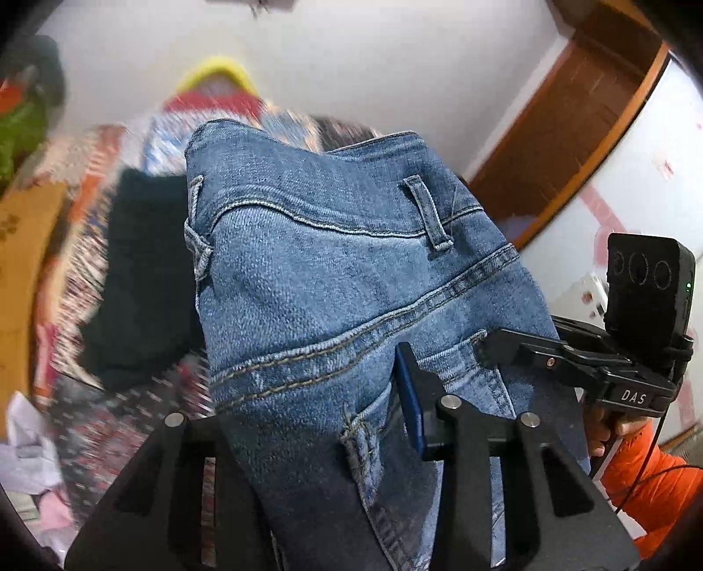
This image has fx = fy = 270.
> the depth at the spot at pixel column 226, row 78? No need to be exact. Reply in plain English.
It's about 873 millimetres away.
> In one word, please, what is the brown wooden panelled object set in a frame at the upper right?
Door
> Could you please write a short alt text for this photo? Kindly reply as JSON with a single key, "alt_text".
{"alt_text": "A black gripper in front of blue denim, with piled patterned fabrics and another gripper marked DAS in view."}
> Which object lies further away from the lens, the spot at pixel column 511, row 353 or the blue jeans @ column 334, row 281? Reply in plain English.
The spot at pixel column 511, row 353 sits farther back.
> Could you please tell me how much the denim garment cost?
I'm sorry, but the photo doesn't show what the garment cost.
> Out of the spot at pixel column 277, row 379 and the spot at pixel column 569, row 256, which is closer in? Reply in plain English.
the spot at pixel column 277, row 379
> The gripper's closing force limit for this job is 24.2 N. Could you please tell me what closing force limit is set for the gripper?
It is 24.2 N.
